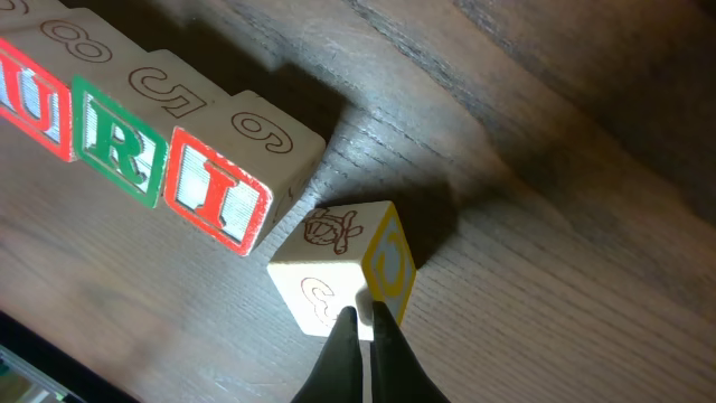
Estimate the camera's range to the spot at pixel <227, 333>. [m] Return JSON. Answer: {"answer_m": 0.198}
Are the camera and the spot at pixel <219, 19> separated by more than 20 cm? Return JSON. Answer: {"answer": false}
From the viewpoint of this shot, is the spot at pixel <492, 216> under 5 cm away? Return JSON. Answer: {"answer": false}
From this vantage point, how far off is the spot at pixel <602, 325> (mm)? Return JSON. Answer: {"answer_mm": 107}
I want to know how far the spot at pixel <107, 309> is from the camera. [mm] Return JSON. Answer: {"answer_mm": 243}
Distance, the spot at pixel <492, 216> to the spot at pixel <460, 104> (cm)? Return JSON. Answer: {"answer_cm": 3.4}
